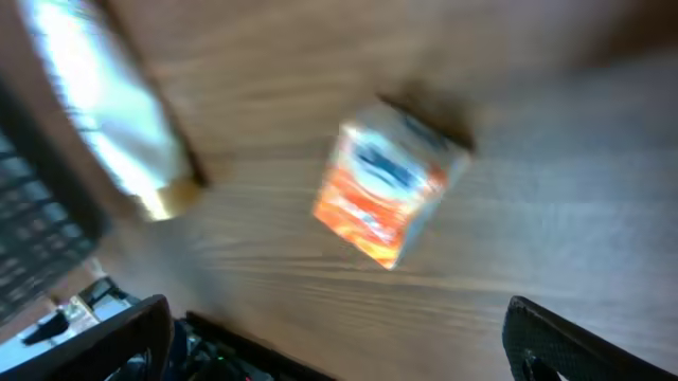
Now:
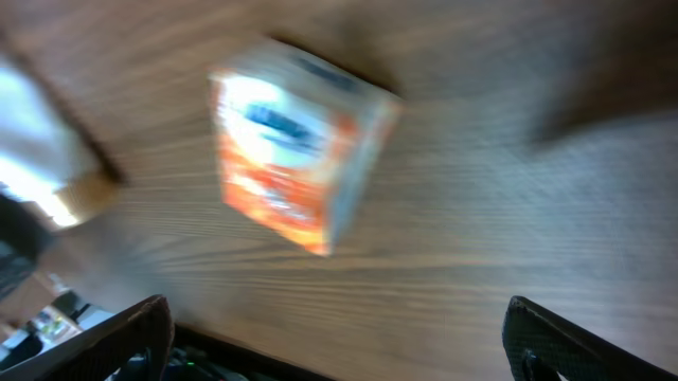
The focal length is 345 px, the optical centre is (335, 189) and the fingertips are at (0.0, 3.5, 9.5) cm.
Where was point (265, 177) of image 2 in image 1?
[363, 203]
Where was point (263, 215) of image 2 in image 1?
[348, 231]
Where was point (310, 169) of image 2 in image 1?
[402, 201]
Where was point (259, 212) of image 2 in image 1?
[346, 228]
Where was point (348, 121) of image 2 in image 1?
[436, 170]
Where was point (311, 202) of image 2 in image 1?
[395, 226]
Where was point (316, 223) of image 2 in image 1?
[393, 243]
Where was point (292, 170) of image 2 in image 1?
[387, 200]
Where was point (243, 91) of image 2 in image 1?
[363, 140]
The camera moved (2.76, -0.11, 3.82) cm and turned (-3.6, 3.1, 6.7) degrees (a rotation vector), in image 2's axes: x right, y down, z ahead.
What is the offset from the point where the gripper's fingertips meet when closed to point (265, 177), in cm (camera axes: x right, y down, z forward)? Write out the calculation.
Match in image 1: (363, 203)
Lens distortion: small
Without the rotation = (363, 203) rotated by (3.6, -3.1, -6.7) degrees = (344, 179)
Shift in x = 344 − 265 = 79 px
Pixels from centre = 344 − 335 = 9 px
Depth = (focal length × move right − pixels from centre × move ahead) ÷ shift = (345 × 2.76 − 9 × 3.82) ÷ 79 = (952.2 − 34.38) ÷ 79 = 917.82 ÷ 79 = 11.6 cm
Right of the camera = (x − centre x) × depth ÷ focal length = (265 − 335) × 11.6 ÷ 345 = -2.4 cm
Down from the camera = (y − centre y) × depth ÷ focal length = (177 − 189) × 11.6 ÷ 345 = -0.4 cm
From the fingertips = (right, down, depth) − fingertips = (-2.4, -0.4, 11.6) − (0.0, 3.5, 9.5) = (-2.4, -3.9, 2.1) cm
Is that point where the fingertips would close? no
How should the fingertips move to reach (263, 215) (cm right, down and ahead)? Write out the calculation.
Match in image 1: (348, 231)
Lens distortion: small
Without the rotation = (348, 231) rotated by (3.6, -3.1, -6.7) degrees = (333, 208)
Shift in x = 333 − 263 = 70 px
Pixels from centre = 333 − 335 = -2 px
Depth = (focal length × move right − pixels from centre × move ahead) ÷ shift = (345 × 2.76 − (-2) × 3.82) ÷ 70 = (952.2 − (-7.64)) ÷ 70 = 959.84 ÷ 70 = 13.7 cm
Right of the camera = (x − centre x) × depth ÷ focal length = (263 − 335) × 13.7 ÷ 345 = -2.9 cm
Down from the camera = (y − centre y) × depth ÷ focal length = (215 − 189) × 13.7 ÷ 345 = 1.0 cm
From the fingertips = (right, down, depth) − fingertips = (-2.9, 1.0, 13.7) − (0.0, 3.5, 9.5) = (-2.9, -2.5, 4.2) cm
Is that point where the fingertips would close? no
